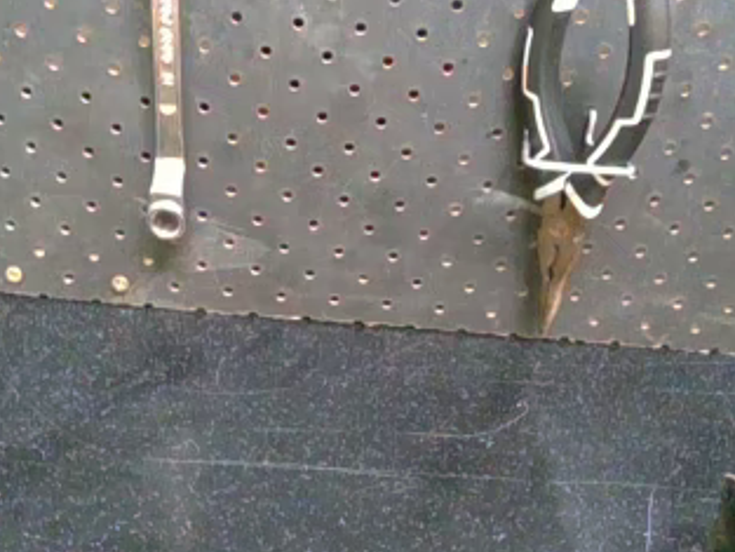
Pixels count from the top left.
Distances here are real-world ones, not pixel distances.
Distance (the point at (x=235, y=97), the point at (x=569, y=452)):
207 mm
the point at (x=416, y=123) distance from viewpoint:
335 mm
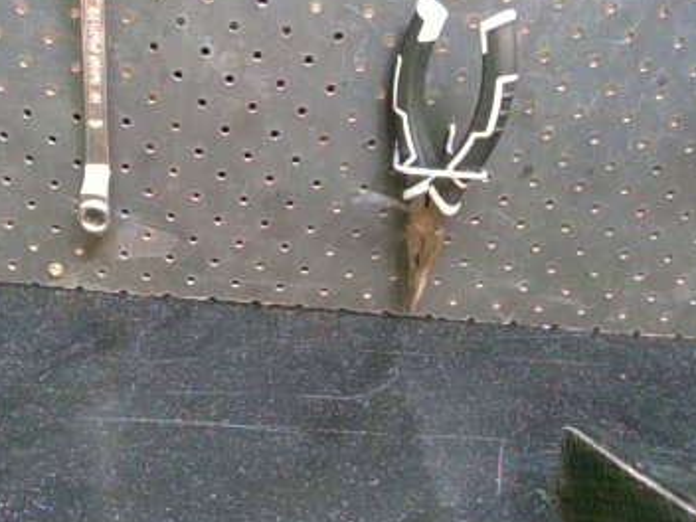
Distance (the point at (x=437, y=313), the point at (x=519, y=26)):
165 mm
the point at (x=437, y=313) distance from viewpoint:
399 mm
